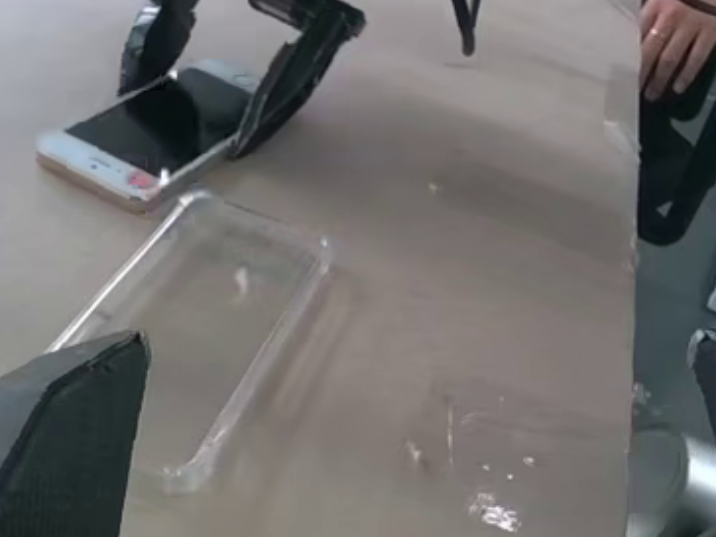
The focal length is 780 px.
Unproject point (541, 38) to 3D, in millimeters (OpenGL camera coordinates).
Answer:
(120, 150, -515)

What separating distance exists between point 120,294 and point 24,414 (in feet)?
0.651

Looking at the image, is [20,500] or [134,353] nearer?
[20,500]

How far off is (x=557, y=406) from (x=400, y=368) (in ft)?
0.181

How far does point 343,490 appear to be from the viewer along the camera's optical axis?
0.721 feet

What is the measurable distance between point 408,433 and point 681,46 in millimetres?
699

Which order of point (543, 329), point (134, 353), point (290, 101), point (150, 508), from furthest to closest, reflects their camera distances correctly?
point (290, 101), point (543, 329), point (150, 508), point (134, 353)

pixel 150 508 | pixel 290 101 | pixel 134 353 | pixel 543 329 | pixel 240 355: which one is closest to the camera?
pixel 134 353

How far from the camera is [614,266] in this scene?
333 mm

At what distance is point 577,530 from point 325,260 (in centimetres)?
13.2

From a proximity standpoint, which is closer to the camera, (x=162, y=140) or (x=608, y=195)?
(x=162, y=140)

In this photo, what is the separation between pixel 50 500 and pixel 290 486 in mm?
154

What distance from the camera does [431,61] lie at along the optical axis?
44.6 cm

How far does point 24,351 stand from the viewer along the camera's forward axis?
23.4 cm

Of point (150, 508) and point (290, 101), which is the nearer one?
point (150, 508)

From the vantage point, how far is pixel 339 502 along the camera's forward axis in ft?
0.710

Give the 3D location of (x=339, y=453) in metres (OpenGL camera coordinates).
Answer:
(-0.005, -0.056, -0.230)

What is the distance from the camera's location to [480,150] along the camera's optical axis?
0.384m

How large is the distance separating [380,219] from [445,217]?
3.0 centimetres

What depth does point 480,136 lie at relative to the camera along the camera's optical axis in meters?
0.394

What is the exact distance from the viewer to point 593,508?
23.1 centimetres

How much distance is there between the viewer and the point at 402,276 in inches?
11.74

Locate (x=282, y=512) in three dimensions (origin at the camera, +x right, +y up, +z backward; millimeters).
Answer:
(-21, -68, -211)
